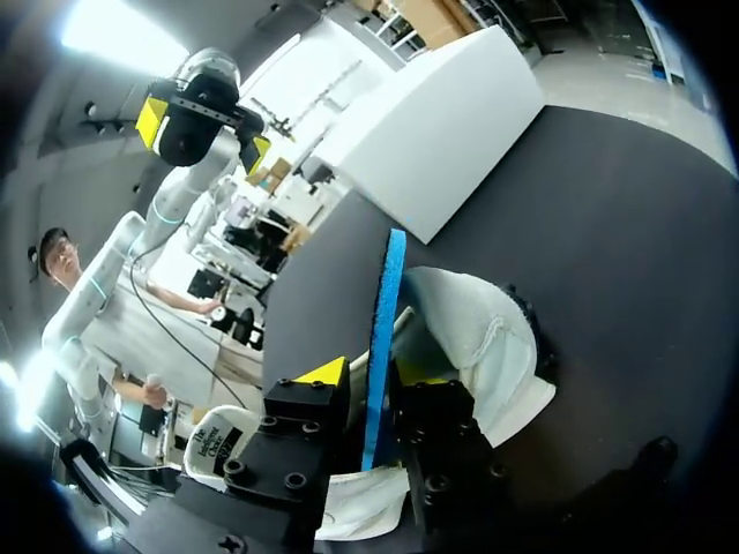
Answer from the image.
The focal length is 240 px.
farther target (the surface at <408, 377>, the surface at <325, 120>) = the surface at <325, 120>
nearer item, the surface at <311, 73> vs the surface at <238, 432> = the surface at <238, 432>
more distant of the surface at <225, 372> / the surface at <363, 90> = the surface at <363, 90>
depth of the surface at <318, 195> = 3.5 m
